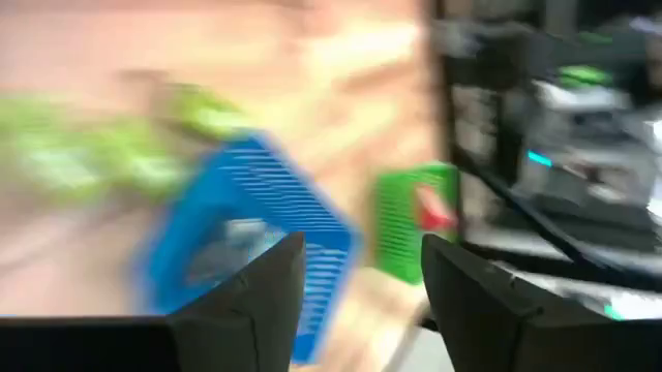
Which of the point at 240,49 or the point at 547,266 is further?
the point at 547,266

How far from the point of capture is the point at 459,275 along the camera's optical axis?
78 mm

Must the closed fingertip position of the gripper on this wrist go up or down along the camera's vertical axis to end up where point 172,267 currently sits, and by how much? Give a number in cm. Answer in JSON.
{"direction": "down", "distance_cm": 3.9}

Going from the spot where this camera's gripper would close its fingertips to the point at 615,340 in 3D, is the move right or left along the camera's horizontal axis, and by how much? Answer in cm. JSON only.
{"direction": "right", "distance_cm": 2.4}

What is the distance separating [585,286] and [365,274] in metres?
0.41

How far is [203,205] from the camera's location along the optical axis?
0.27m

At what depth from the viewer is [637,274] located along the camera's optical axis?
543 mm

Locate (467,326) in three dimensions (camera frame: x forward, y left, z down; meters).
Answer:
(0.076, -0.030, 0.031)

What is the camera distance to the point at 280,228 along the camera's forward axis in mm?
319

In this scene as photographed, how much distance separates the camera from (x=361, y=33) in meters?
0.51

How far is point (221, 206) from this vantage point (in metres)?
0.28

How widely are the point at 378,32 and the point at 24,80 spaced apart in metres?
0.48

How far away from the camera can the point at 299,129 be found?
0.39 metres

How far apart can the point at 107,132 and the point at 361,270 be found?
0.40 metres

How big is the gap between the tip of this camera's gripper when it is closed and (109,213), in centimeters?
20.2

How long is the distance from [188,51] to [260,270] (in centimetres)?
25.4

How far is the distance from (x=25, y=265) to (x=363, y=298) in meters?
0.43

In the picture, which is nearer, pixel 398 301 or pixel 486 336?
pixel 486 336

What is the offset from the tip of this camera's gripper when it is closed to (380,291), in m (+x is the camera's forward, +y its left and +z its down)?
(0.475, -0.071, 0.158)

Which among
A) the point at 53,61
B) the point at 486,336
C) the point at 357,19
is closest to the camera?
the point at 486,336

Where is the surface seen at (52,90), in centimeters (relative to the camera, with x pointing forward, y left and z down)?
(20.0, 17.0, -6.1)

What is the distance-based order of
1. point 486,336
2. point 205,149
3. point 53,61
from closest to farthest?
point 486,336, point 53,61, point 205,149

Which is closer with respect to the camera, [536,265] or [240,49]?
[240,49]

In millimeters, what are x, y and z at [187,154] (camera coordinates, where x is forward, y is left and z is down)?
(273, 120, -29)

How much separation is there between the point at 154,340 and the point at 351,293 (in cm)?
49.3

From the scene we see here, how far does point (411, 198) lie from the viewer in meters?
0.47

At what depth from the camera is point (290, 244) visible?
96 mm
